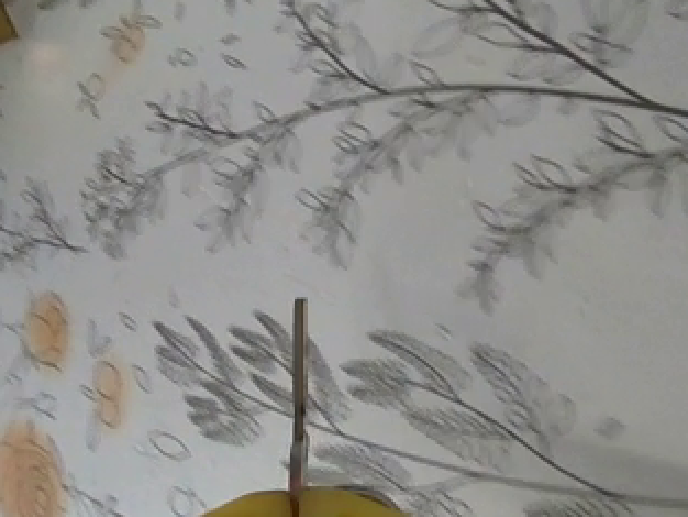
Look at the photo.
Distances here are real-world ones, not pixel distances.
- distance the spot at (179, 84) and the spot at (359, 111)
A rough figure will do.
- 5 cm.
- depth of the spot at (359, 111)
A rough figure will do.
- 14 cm.
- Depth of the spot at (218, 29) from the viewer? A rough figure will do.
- 16 cm.
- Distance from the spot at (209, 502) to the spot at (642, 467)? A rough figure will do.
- 8 cm.
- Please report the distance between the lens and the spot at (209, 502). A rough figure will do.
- 16 cm.
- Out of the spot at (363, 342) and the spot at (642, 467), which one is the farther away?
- The spot at (363, 342).
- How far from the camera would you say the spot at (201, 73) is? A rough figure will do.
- 16 cm.
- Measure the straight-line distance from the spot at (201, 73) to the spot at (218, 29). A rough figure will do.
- 1 cm.
